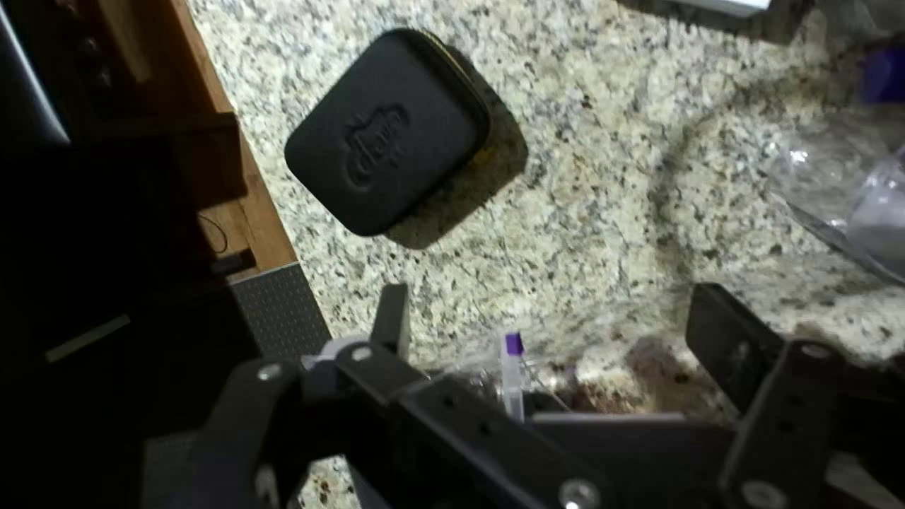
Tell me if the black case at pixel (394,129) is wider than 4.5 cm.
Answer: yes
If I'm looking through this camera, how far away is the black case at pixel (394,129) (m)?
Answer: around 0.394 m
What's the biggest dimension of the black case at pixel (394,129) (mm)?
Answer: around 153 mm
